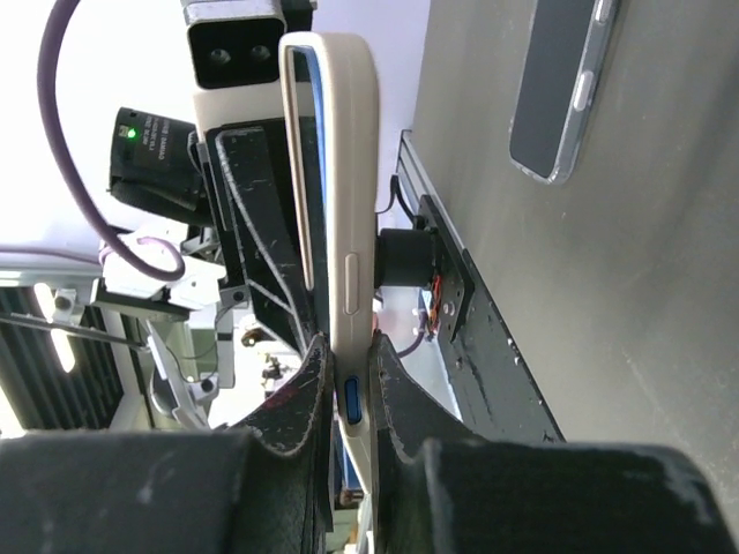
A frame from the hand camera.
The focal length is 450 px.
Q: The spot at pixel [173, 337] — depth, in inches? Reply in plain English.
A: By my estimate, the spot at pixel [173, 337] is 33.9 inches from the camera.
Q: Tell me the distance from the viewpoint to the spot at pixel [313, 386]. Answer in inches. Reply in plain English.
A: The spot at pixel [313, 386] appears at a camera distance of 3.8 inches.
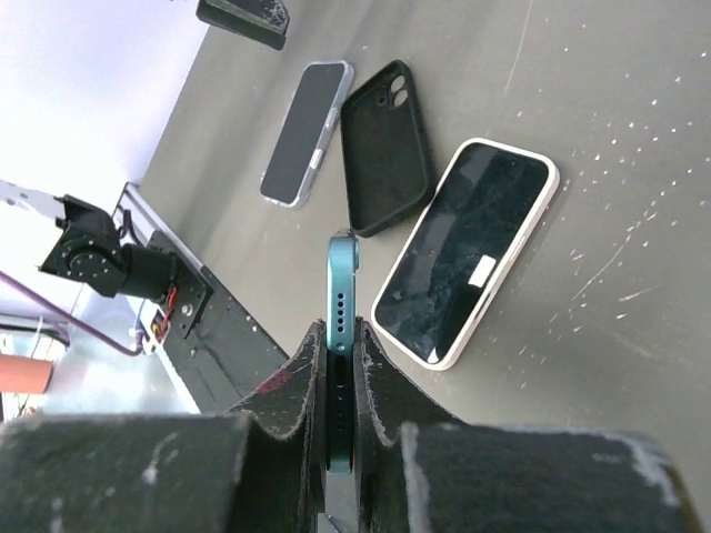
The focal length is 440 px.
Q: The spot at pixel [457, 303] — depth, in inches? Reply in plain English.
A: By my estimate, the spot at pixel [457, 303] is 10.9 inches from the camera.
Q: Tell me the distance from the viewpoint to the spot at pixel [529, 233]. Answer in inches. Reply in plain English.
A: The spot at pixel [529, 233] appears at a camera distance of 10.3 inches.
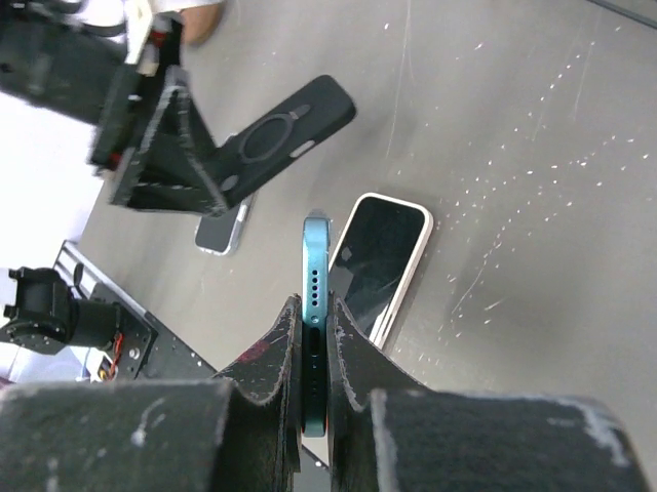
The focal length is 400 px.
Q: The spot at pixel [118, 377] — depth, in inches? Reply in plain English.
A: By my estimate, the spot at pixel [118, 377] is 20.7 inches from the camera.
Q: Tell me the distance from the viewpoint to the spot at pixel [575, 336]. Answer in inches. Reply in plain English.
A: The spot at pixel [575, 336] appears at a camera distance of 9.7 inches.
